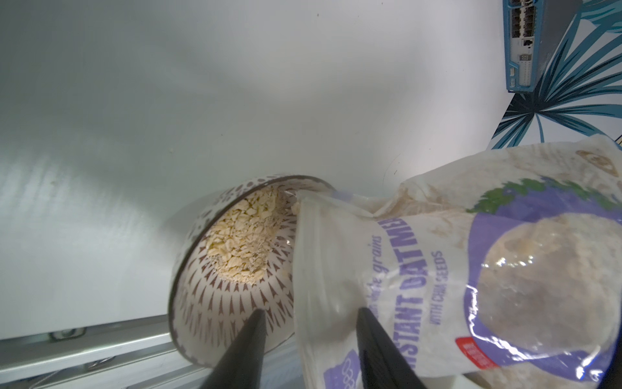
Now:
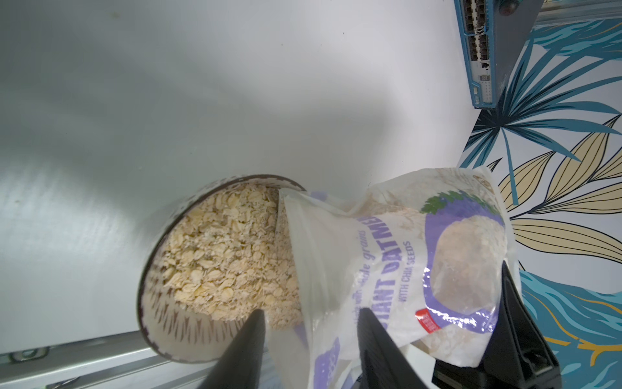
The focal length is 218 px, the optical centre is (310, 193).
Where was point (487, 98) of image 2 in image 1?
[524, 81]
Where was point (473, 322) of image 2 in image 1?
moved
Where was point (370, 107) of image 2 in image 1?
[403, 89]
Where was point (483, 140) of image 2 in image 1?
[515, 127]
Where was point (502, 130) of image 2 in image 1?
[537, 117]
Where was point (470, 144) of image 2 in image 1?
[499, 131]
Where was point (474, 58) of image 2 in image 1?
[516, 35]
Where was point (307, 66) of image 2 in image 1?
[343, 41]
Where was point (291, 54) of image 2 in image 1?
[327, 27]
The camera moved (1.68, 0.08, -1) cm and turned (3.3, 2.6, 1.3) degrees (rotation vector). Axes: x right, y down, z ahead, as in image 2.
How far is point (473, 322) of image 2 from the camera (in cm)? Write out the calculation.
Match in image 1: it moved, so can't triangulate
Depth by eye ≈ 13.3 cm
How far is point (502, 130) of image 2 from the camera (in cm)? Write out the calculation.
Match in image 1: (537, 117)
Lens distortion: small
Without the rotation = (537, 117) rotated by (-3.3, -2.6, -1.3) degrees = (512, 129)
Parallax in x = 512 − 502 = 10 px
Pixels from centre = 512 − 310 = 202 px
Depth = (focal length × move right − pixels from centre × move ahead) / parallax = (218 × 1.68 − 202 × (-1)) / 10 = (366.24 − (-202)) / 10 = 568.24 / 10 = 56.8 cm
